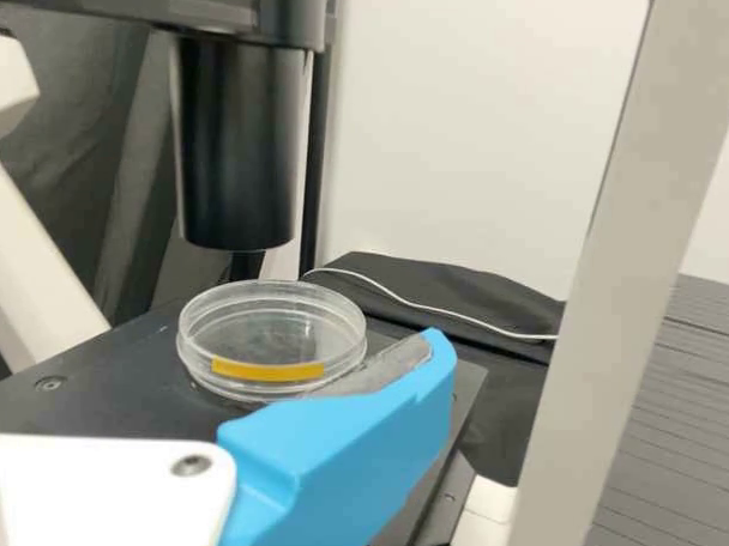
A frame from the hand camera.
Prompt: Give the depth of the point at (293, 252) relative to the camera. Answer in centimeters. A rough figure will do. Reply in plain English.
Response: Approximately 103 centimetres.

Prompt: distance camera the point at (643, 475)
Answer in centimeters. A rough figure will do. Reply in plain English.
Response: About 30 centimetres.

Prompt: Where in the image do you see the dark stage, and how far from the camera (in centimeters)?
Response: (76, 390), 23 centimetres

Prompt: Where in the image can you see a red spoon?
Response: I can't spot any red spoon.

